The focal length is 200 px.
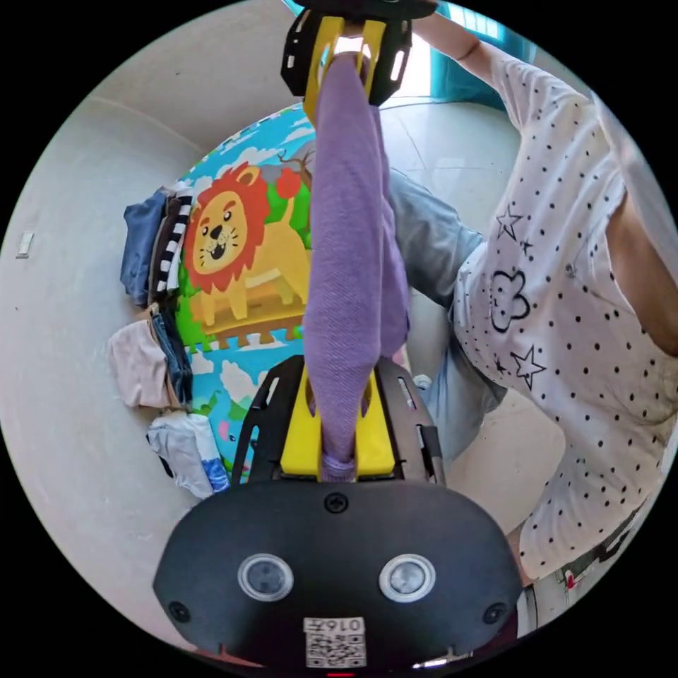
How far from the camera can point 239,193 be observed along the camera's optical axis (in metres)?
0.51

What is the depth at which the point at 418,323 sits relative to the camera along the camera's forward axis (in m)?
1.16

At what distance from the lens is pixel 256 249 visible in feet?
1.71

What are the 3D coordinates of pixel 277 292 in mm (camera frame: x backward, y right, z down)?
(-522, -173, -148)

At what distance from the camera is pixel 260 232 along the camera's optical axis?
0.51 meters

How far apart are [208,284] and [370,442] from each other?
0.76 meters

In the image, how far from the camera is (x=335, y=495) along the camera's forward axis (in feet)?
0.16

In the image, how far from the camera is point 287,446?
2.61 inches

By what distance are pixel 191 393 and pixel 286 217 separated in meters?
0.80

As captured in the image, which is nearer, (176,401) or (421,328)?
(176,401)

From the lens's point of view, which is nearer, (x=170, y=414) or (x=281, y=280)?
(x=281, y=280)

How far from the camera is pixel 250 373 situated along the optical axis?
0.60 m

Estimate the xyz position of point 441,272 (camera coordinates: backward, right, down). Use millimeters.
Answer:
(-572, 326, -240)

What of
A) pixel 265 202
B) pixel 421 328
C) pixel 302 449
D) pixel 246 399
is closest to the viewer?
pixel 302 449

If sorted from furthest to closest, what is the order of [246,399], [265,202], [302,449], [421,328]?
[421,328], [246,399], [265,202], [302,449]

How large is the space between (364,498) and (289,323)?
1.682 ft

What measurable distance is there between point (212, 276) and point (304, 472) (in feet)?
2.42

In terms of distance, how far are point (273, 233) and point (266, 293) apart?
176 millimetres

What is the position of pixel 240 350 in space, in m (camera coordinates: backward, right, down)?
(-0.595, -0.323, 0.014)

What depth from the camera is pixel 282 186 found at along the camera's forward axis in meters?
0.46

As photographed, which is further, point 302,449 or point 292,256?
point 292,256

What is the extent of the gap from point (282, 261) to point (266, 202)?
8.41 inches

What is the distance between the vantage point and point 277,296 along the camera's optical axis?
1.723 feet
